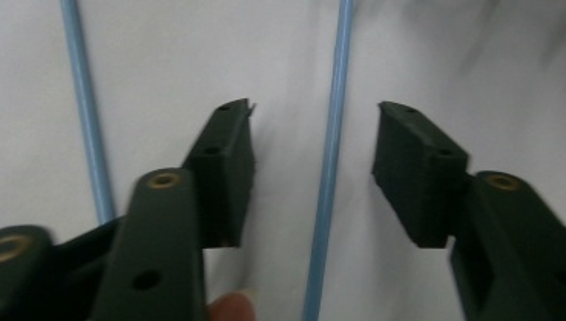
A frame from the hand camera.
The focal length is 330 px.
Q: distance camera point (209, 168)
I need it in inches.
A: Its depth is about 3.2 in.
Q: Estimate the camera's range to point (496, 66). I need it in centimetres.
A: Looks like 13.2 cm.
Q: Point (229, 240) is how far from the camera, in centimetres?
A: 8.5 cm from the camera.
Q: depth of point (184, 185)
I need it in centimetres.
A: It's 7.6 cm away.
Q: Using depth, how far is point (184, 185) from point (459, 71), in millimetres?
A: Just about 115 mm.
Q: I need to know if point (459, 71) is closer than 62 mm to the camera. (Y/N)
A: N
